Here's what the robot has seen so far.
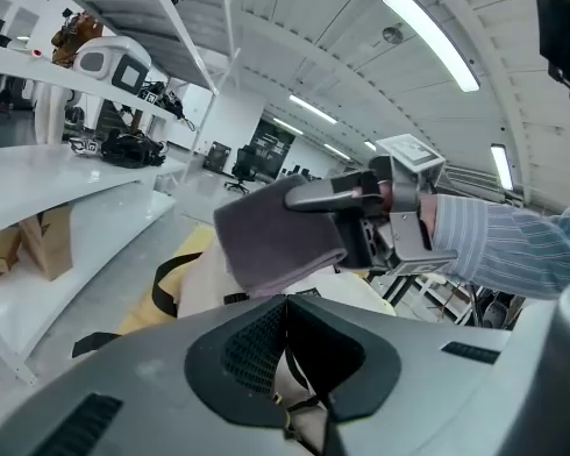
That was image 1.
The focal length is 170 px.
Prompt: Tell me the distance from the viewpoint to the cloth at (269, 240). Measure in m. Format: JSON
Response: {"answer_m": 0.20}

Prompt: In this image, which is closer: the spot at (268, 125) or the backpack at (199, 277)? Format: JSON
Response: {"answer": "backpack at (199, 277)"}

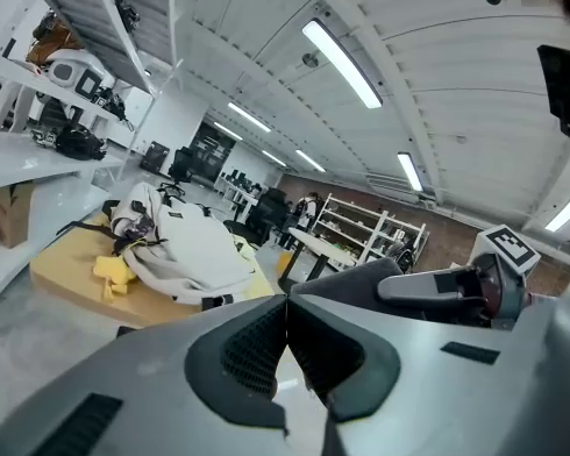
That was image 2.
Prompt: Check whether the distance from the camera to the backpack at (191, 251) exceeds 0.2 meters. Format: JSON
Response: {"answer": true}

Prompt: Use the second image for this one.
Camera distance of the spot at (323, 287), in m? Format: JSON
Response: {"answer_m": 0.19}

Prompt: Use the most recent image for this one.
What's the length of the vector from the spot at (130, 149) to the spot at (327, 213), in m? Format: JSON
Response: {"answer_m": 4.82}

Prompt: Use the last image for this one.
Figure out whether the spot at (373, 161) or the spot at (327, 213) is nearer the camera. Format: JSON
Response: {"answer": "spot at (373, 161)"}

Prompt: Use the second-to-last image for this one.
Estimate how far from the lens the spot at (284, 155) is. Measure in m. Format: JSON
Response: {"answer_m": 5.10}

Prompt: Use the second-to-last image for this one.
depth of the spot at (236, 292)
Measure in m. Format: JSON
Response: {"answer_m": 0.20}

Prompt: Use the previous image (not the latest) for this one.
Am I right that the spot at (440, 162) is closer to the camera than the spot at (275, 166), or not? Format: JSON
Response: {"answer": true}

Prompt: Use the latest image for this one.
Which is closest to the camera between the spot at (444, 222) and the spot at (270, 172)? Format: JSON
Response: {"answer": "spot at (444, 222)"}

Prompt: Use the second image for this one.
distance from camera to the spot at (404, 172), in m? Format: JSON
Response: {"answer_m": 3.43}

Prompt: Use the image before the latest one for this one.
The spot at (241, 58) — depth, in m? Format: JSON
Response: {"answer_m": 2.81}

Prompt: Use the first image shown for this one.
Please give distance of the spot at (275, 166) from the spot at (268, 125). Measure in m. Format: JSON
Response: {"answer_m": 1.30}

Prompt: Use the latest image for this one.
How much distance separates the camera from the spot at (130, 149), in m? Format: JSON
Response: {"answer_m": 1.52}

